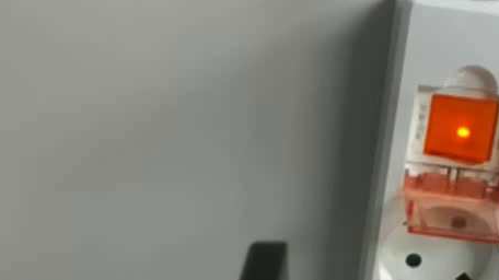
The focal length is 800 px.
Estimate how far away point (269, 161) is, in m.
0.288
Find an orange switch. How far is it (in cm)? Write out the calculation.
Location: (462, 126)
Opposite edges: (428, 124), (494, 133)
Size in pixels = √((494 - 428)² + (133 - 124)²) = 67 px
True size ≈ 2.1 cm
Depth = focal length × true size / size in pixels = 800 × 2.1 / 67 = 25.1 cm
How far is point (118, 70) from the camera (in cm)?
27.8
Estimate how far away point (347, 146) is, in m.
0.286
